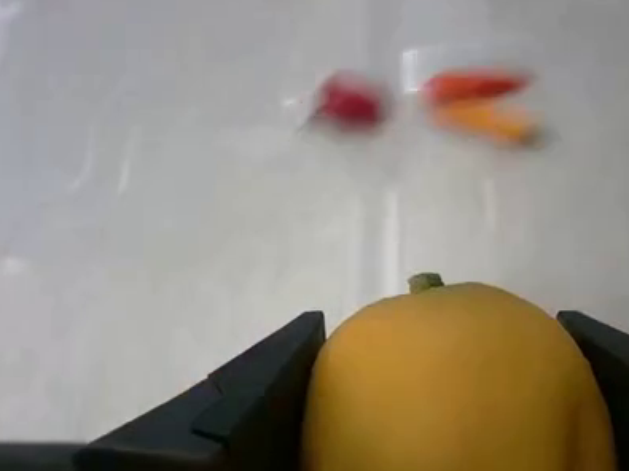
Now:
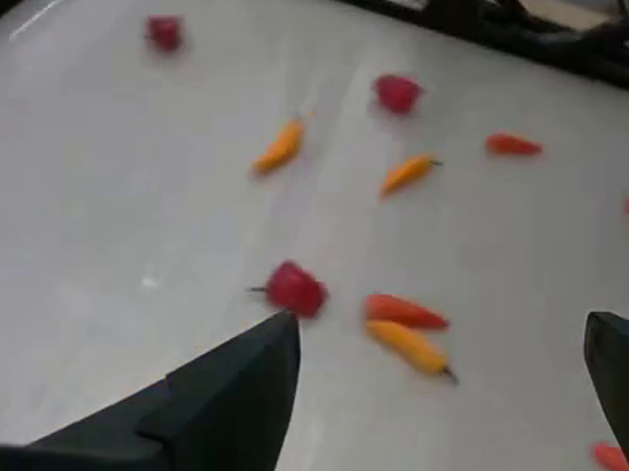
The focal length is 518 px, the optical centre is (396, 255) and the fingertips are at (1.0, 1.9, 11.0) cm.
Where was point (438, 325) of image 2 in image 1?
[521, 83]
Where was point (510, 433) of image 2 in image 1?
[625, 182]
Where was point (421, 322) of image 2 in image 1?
[500, 87]
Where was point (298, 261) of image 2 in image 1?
[346, 68]
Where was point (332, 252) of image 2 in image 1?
[380, 38]
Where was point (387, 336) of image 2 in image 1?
[464, 116]
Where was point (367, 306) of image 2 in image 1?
[435, 88]
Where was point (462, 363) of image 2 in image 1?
[557, 119]
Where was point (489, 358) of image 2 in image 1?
[590, 103]
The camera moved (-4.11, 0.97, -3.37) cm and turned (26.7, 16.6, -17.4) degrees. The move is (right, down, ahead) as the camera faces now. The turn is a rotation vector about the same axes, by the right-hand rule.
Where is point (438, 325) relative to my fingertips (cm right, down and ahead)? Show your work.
Same point in image 1: (521, 83)
Lens distortion: small
With the camera's turn undone = (521, 83) rotated by (-26.7, -16.6, 17.4) degrees = (373, 350)
Shift in x = 373 - 438 = -65 px
Pixels from centre = 373 - 396 = -23 px
Depth = (focal length × move right - pixels from centre × move ahead) / shift = (518 × (-4.11) - (-23) × (-3.37)) / (-65) = (-2128.98 - 77.51) / (-65) = -2206.49 / (-65) = 33.9 cm
Right of the camera = (x - centre x) × depth / focal length = (438 - 396) × 33.9 / 518 = 2.7 cm
Down from the camera = (y - centre y) × depth / focal length = (325 - 255) × 33.9 / 518 = 4.6 cm
Offset = (right, down, depth) - fingertips = (2.7, 4.6, 33.9) - (1.0, 1.9, 11.0) = (1.7, 2.7, 22.9) cm
Between the fingers? no
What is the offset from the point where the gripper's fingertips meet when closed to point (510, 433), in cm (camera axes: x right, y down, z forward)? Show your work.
Same point in image 1: (625, 182)
Lens distortion: small
With the camera's turn undone = (625, 182) rotated by (-26.7, -16.6, 17.4) degrees = (445, 474)
Shift in x = 445 - 510 = -65 px
Pixels from centre = 445 - 396 = 49 px
Depth = (focal length × move right - pixels from centre × move ahead) / shift = (518 × (-4.11) - 49 × (-3.37)) / (-65) = (-2128.98 - (-165.13)) / (-65) = -1963.85 / (-65) = 30.2 cm
Right of the camera = (x - centre x) × depth / focal length = (510 - 396) × 30.2 / 518 = 6.6 cm
Down from the camera = (y - centre y) × depth / focal length = (433 - 255) × 30.2 / 518 = 10.4 cm
Offset = (right, down, depth) - fingertips = (6.6, 10.4, 30.2) - (1.0, 1.9, 11.0) = (5.6, 8.5, 19.2) cm
Between the fingers? no
